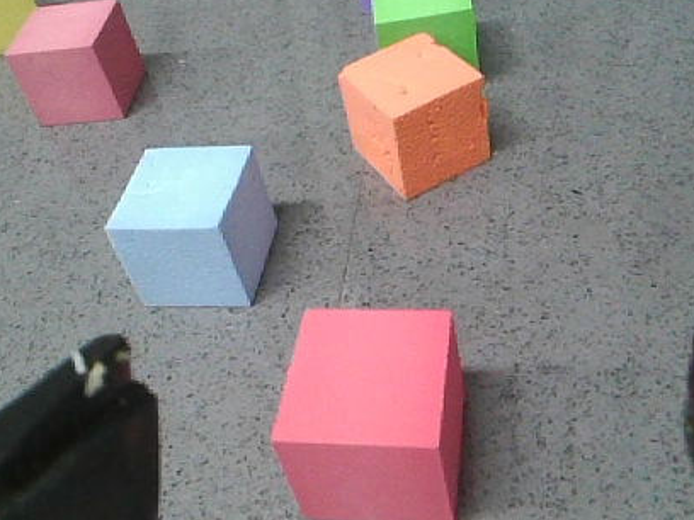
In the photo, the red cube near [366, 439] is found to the left of the gripper.
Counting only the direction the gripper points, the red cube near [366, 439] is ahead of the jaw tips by 5.8in.
